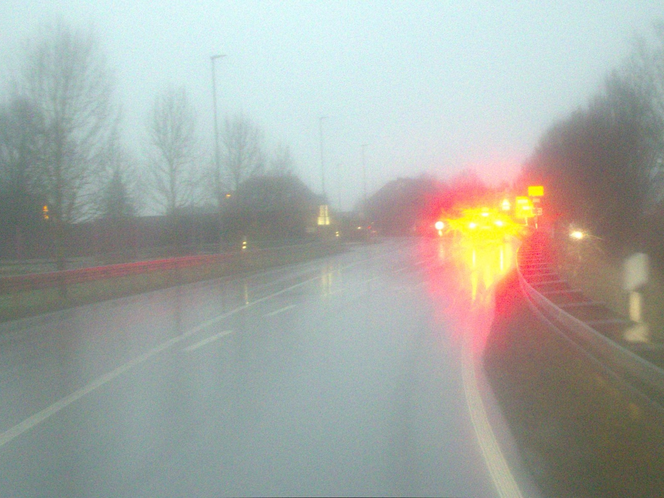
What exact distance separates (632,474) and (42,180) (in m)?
34.3

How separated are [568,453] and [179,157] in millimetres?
47755

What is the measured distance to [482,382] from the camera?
13.2m

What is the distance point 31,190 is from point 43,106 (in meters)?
2.44

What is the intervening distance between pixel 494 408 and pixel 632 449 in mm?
2096

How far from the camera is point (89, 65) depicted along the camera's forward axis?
4144 centimetres

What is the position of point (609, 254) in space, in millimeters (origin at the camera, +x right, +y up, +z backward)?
(1606, -33, -8244)

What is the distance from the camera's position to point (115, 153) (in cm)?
4210

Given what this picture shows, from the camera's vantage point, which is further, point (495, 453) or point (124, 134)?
point (124, 134)

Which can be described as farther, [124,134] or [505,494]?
[124,134]

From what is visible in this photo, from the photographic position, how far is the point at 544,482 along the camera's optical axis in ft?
27.9

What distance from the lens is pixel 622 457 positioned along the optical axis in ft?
30.4

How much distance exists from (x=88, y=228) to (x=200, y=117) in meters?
15.8

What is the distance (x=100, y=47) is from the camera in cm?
4177

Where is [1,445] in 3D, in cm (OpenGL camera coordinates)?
(-224, -132, -965)

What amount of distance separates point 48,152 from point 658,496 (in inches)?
1398

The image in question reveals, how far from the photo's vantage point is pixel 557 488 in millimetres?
8358

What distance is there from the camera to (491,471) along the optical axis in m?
8.47

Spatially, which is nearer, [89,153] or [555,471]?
[555,471]

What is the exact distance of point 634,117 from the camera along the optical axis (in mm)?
24481

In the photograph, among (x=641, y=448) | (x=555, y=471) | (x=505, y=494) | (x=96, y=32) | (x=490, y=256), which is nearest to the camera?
(x=505, y=494)

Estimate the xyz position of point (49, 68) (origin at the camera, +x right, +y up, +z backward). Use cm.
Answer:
(-822, 522, -4135)

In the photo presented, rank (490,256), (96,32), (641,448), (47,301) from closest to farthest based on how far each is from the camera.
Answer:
1. (641,448)
2. (47,301)
3. (96,32)
4. (490,256)
